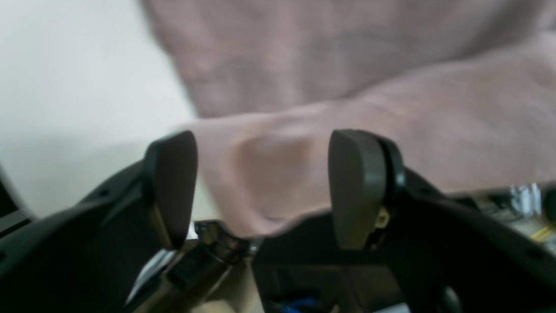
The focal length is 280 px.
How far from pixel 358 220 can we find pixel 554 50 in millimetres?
130

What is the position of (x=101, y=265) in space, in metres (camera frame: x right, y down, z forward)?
(-0.044, 0.027, 0.066)

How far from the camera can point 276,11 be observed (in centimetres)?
15.4

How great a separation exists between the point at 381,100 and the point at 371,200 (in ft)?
0.315

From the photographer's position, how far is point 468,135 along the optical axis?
0.151m

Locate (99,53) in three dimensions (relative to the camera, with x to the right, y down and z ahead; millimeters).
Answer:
(-122, -70, 186)

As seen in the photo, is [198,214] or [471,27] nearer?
[471,27]

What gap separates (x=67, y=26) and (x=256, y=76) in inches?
5.36

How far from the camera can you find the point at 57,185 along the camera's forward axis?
9.57 inches

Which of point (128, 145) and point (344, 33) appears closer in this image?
point (344, 33)

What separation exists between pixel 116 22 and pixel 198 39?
2.26 inches

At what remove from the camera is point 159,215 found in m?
0.083

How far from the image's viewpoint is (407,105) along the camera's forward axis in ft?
0.509

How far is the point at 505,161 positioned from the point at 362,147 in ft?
0.390

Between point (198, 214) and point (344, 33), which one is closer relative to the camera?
point (344, 33)

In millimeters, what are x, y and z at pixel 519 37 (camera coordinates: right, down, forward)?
(113, -55, 132)

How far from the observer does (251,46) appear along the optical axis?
6.48 inches

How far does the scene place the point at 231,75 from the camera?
0.569 ft

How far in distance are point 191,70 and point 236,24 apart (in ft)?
0.132

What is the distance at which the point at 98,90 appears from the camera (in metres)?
0.197

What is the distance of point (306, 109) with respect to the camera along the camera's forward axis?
0.577 feet
